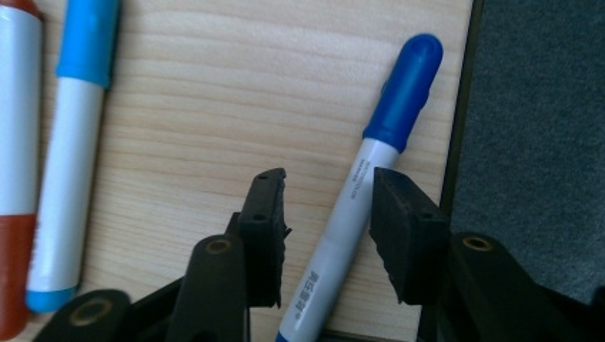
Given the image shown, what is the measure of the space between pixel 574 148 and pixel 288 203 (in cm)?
94.5

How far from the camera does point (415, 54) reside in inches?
4.65

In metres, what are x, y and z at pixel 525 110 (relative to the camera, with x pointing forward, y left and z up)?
(0.783, -0.569, 0.154)

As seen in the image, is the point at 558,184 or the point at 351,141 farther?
the point at 558,184

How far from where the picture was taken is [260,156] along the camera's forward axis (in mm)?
132

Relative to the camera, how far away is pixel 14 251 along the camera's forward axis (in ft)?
0.383

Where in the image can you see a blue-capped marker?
(367, 193)

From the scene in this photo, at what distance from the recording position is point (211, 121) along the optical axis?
0.133m

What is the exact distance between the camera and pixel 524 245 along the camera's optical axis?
2.497 feet

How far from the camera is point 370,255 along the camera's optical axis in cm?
13.0

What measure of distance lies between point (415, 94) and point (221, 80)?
0.262 ft

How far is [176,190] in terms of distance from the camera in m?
0.131

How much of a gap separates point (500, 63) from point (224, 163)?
89.5cm

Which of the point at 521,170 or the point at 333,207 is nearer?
the point at 333,207

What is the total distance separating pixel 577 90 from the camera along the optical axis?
2.568 feet

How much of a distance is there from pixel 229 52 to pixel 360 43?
57 mm

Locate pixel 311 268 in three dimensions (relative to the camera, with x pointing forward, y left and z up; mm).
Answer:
(120, -4, -38)
